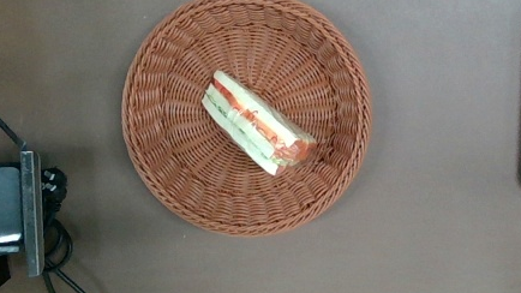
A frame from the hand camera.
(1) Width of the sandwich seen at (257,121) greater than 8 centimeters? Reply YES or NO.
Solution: NO
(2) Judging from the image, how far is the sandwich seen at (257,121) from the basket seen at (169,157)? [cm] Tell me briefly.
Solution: Close to 13.5 centimeters.
